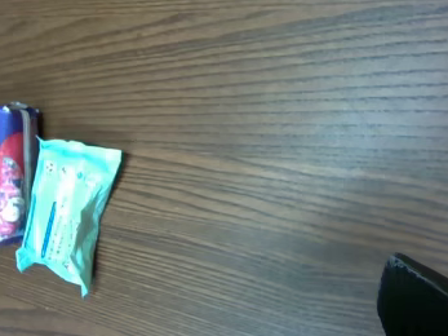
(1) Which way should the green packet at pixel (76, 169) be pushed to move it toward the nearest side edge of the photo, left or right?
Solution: left
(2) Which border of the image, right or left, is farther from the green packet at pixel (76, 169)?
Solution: right
